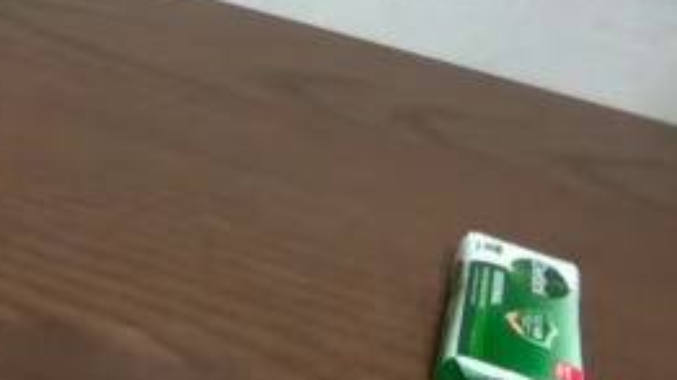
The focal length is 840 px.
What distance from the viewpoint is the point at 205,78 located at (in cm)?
50.9

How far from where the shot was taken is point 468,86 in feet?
1.97

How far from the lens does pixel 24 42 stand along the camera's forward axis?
1.602ft

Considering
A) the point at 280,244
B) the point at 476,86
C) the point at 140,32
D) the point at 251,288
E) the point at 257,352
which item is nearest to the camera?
the point at 257,352

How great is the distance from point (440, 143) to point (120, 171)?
0.20 metres

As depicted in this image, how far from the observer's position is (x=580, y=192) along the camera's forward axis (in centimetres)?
51.5

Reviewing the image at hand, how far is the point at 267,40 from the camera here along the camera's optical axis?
22.71 inches

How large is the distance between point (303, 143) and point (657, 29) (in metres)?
0.29

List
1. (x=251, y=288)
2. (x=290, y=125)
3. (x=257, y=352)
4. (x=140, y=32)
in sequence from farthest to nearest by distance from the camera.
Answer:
(x=140, y=32) > (x=290, y=125) > (x=251, y=288) > (x=257, y=352)

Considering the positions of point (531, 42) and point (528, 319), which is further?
point (531, 42)

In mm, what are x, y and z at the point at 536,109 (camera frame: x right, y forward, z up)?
(139, 599, 57)

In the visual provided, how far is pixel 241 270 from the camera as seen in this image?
377 millimetres

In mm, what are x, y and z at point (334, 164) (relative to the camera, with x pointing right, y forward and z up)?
(-3, 470, 15)

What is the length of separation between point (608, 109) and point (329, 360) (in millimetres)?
374

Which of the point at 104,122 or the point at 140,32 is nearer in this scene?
the point at 104,122

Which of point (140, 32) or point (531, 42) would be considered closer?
point (140, 32)

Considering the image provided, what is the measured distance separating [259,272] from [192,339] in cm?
5.5

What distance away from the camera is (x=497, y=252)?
1.286 ft

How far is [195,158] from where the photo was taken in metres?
0.44

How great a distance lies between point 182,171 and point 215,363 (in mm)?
127

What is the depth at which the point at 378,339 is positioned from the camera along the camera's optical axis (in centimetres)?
36.3

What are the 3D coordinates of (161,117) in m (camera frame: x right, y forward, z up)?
(-0.099, 0.461, 0.040)

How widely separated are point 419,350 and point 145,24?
0.994 feet
